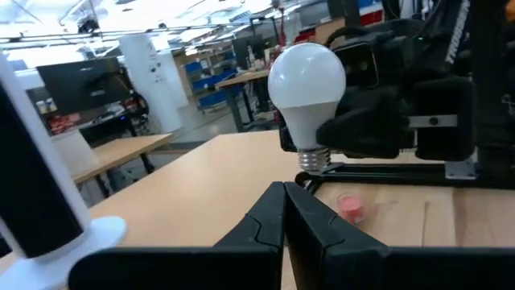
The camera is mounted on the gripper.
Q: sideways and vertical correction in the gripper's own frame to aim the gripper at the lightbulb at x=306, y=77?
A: 2.1 centimeters right; 4.0 centimeters up.
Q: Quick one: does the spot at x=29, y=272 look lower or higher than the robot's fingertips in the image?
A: Lower.
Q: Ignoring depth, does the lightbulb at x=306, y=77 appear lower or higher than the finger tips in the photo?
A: Higher.
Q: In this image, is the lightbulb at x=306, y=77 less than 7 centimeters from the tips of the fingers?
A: No.
